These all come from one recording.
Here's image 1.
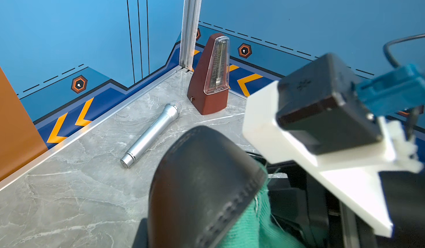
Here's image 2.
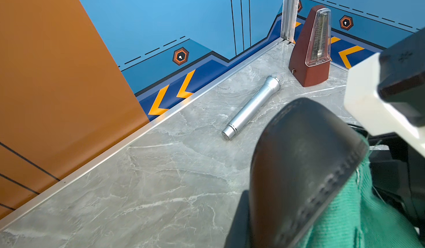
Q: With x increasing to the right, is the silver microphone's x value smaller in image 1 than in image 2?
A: yes
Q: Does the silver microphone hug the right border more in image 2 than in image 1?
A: yes
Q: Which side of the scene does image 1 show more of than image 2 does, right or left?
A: right
